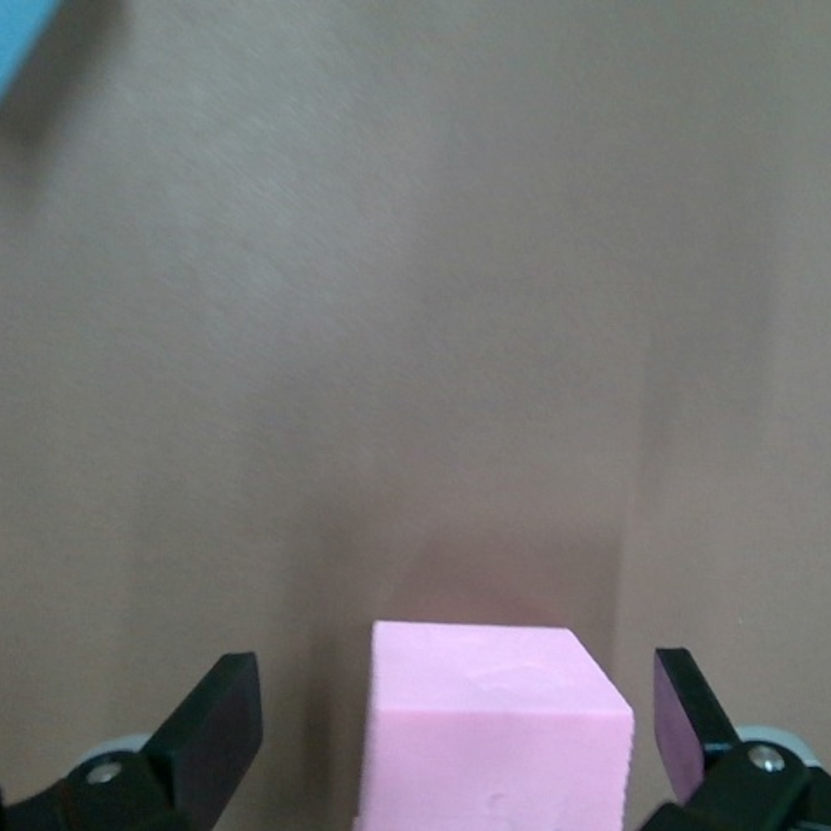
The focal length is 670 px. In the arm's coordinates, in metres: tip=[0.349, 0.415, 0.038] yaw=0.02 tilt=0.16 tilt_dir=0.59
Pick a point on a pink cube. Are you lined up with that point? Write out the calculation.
Pink cube: pixel (499, 727)
Where the gripper would land: (456, 662)
Error right in the image ≈ 0.008 m
Error up in the image ≈ -0.009 m
Image right, in the arm's axes = (cos(yaw), sin(yaw)) = (cos(0.02), sin(0.02)) = (1.000, 0.020)
Image up, in the arm's axes = (-sin(yaw), cos(yaw)) = (-0.020, 1.000)
Move = error right × image right + error up × image up = 0.008 × (1.000, 0.020) + (-0.009) × (-0.020, 1.000) = (0.008, -0.009) m
Target = tip + move = (0.349, 0.415) + (0.008, -0.009) = (0.357, 0.406) m
Length of the move = √(0.008² + (-0.009)²) = 0.012 m
Lined up (within 0.02 m)? 0.012 < 0.02, so yes
